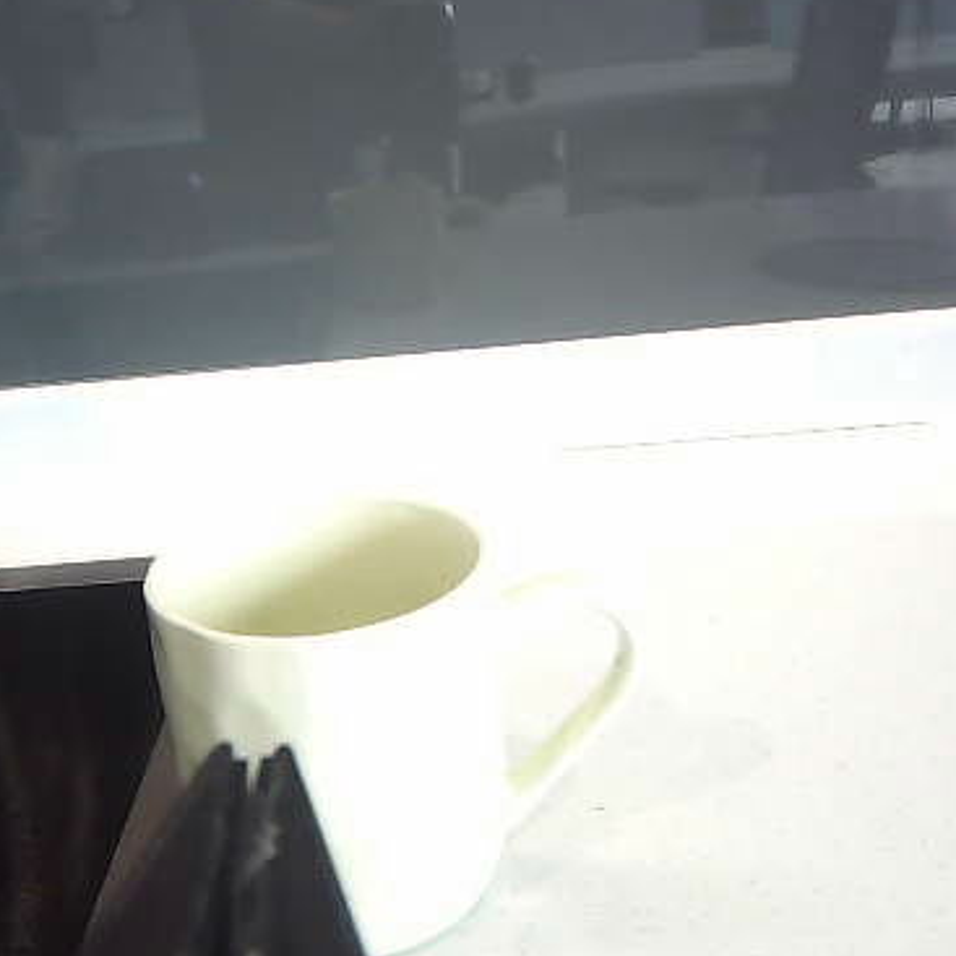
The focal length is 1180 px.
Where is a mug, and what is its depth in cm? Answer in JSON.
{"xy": [339, 639], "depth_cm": 26.5}
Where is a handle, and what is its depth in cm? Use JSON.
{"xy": [566, 743], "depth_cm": 31.4}
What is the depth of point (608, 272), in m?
0.632
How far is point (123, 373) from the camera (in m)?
0.650
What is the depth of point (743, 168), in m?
0.619
